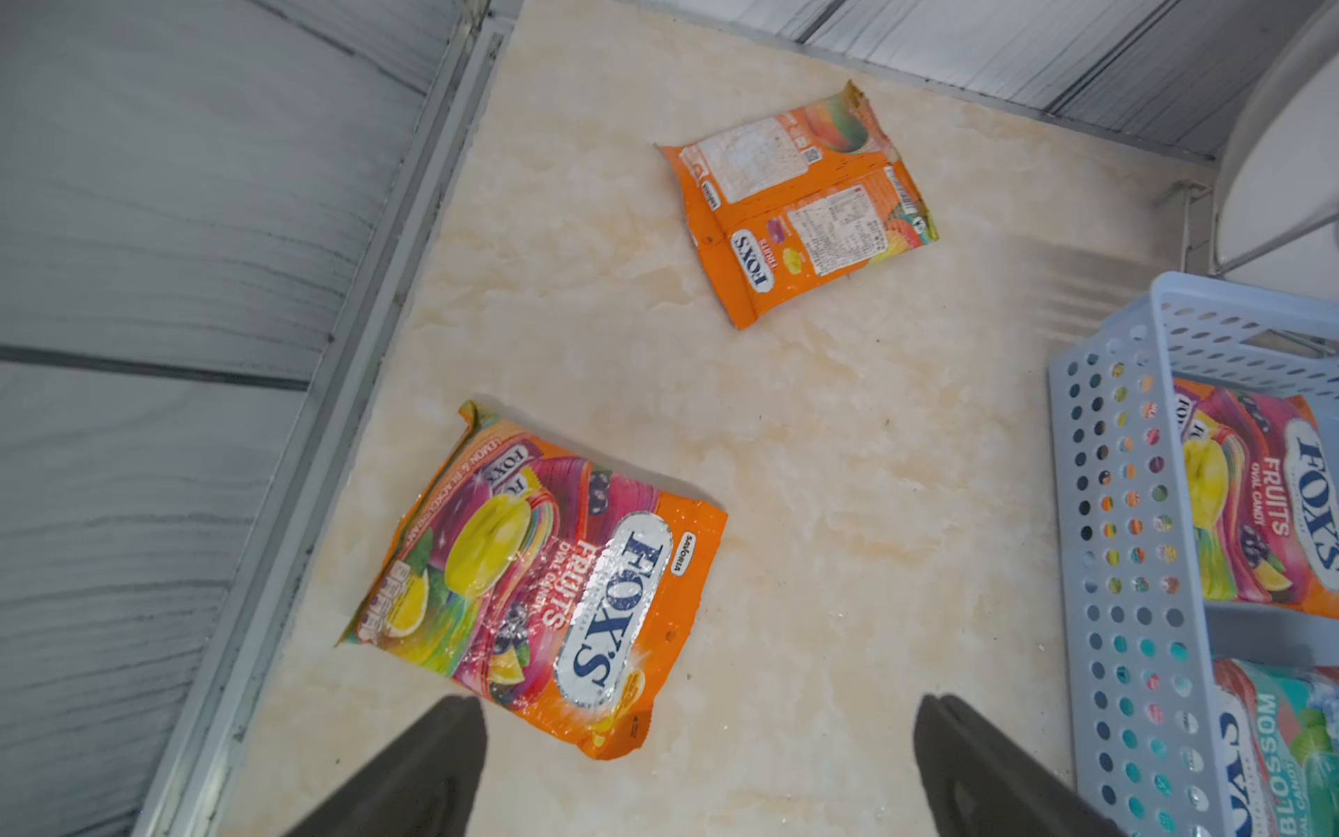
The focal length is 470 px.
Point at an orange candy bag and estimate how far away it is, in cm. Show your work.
Pixel: (537, 591)
Edge pixels: (407, 515), (683, 646)
Size in pixels = √((683 - 407)² + (646 - 515)²) = 306 px
True size ≈ 16.1 cm
Distance from the camera = focal length × true size / size in pixels = 470 × 16.1 / 306 = 24.7 cm
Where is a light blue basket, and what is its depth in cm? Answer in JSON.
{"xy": [1141, 626], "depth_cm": 23.9}
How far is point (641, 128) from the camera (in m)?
0.34
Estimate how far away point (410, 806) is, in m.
0.07
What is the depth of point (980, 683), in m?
0.27
